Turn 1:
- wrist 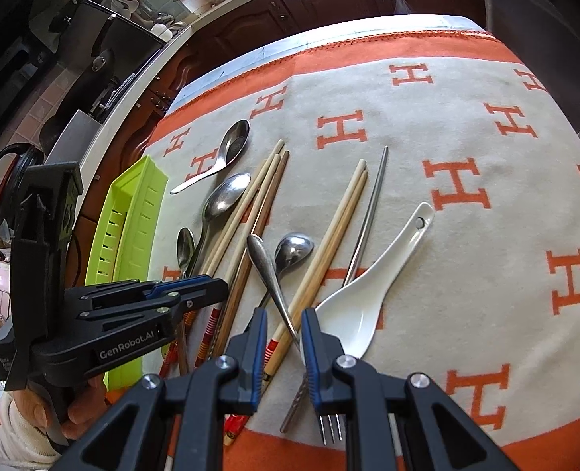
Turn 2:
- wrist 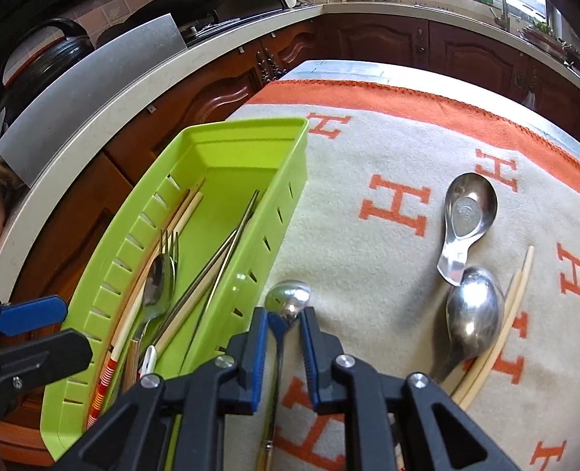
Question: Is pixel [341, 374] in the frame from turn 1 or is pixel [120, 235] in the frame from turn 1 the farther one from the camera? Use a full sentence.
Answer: Of pixel [341, 374] in the frame from turn 1 and pixel [120, 235] in the frame from turn 1, the one sitting further away is pixel [120, 235] in the frame from turn 1.

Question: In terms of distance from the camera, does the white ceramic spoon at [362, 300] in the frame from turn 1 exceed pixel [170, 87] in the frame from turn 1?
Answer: no

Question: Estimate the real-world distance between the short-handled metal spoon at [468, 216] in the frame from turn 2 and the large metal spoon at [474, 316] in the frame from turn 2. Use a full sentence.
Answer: In the real scene, the short-handled metal spoon at [468, 216] in the frame from turn 2 and the large metal spoon at [474, 316] in the frame from turn 2 are separated by 74 millimeters, point to point.

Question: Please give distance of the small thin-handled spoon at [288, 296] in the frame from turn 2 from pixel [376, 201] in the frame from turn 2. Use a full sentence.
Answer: Measured point to point, the small thin-handled spoon at [288, 296] in the frame from turn 2 and pixel [376, 201] in the frame from turn 2 are 88 millimeters apart.

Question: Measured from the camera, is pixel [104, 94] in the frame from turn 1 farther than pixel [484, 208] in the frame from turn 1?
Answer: yes

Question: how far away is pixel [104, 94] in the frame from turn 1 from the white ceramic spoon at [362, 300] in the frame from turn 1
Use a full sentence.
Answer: The distance separating the white ceramic spoon at [362, 300] in the frame from turn 1 and pixel [104, 94] in the frame from turn 1 is roughly 1006 millimeters.

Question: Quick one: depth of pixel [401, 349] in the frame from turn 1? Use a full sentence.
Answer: Relative to the camera, pixel [401, 349] in the frame from turn 1 sits at a depth of 124 millimeters.

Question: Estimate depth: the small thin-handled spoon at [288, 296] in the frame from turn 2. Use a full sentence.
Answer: The camera's distance to the small thin-handled spoon at [288, 296] in the frame from turn 2 comes out to 129 millimeters.

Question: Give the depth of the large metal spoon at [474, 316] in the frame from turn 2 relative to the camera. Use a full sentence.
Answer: From where the picture was taken, the large metal spoon at [474, 316] in the frame from turn 2 is about 95 millimeters away.

